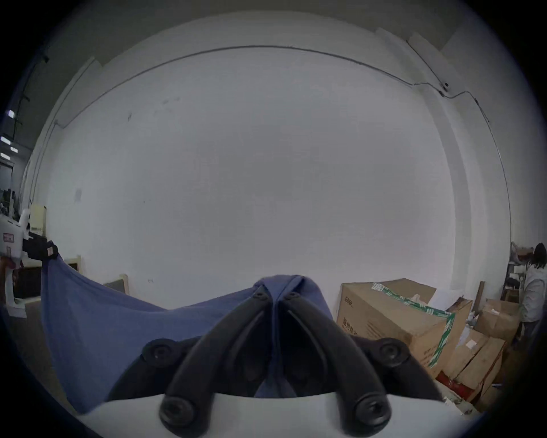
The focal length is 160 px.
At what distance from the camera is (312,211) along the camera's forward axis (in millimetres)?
917

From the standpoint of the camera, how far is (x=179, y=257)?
2.880 ft

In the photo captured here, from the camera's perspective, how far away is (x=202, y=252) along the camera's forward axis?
0.89 meters

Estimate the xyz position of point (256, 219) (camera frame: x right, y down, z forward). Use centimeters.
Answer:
(-9.3, 0.0, 90.8)

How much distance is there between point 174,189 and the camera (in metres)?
0.91

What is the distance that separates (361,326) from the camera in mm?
589

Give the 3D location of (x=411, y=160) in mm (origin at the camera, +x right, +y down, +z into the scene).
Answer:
(1140, -482, 961)

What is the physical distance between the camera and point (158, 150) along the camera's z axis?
0.94 metres

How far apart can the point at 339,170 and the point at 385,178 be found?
0.37 meters

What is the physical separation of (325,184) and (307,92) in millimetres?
780

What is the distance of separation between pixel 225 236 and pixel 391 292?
1.00 meters

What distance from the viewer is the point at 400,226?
0.92 m

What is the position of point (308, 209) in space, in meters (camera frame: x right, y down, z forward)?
(0.202, -0.059, 0.918)

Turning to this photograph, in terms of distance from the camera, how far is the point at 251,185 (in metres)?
0.92

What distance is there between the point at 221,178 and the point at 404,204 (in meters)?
1.28

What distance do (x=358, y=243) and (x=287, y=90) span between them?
1.22m

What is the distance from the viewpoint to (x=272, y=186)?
924 mm

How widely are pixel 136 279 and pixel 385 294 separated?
161.2 cm
